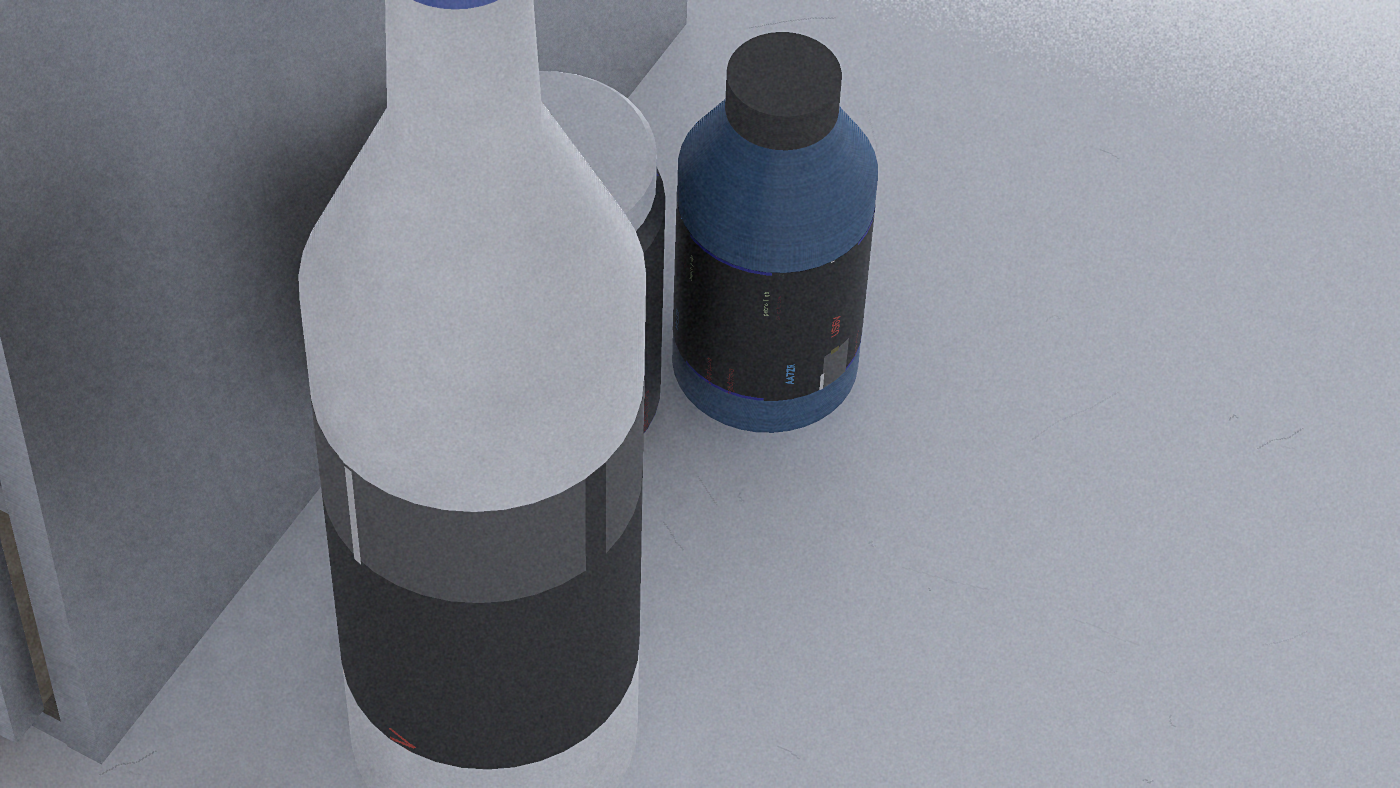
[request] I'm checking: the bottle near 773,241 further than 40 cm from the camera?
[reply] yes
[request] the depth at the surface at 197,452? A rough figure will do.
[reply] 81 cm
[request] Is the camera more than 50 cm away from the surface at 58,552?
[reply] yes
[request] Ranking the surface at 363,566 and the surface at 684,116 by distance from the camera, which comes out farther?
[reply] the surface at 684,116
